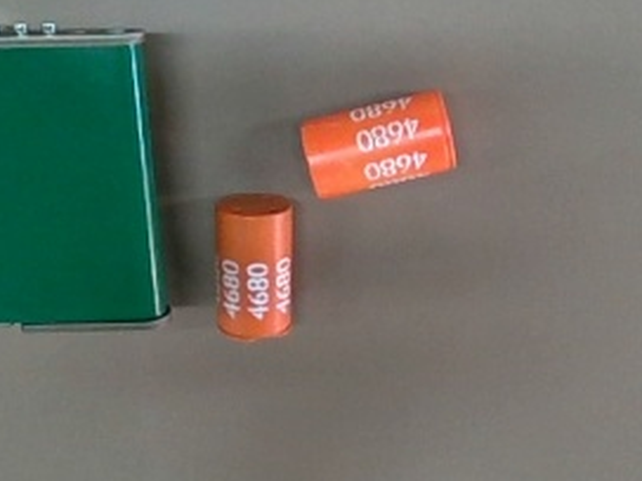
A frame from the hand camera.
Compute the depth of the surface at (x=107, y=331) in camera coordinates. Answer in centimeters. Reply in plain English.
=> Along the camera's viewing axis, the surface at (x=107, y=331) is 59.1 centimeters out.
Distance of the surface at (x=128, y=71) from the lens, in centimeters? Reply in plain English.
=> In this image, the depth of the surface at (x=128, y=71) is roughly 46.5 centimeters.
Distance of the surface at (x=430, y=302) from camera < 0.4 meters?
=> No.
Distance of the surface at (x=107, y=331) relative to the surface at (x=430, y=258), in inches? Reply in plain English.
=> Going straight from the surface at (x=430, y=258) to the surface at (x=107, y=331) covers 8.4 inches.
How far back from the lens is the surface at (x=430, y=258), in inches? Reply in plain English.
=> In this image, the depth of the surface at (x=430, y=258) is roughly 22.6 inches.
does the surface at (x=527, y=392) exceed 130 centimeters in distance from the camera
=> No.
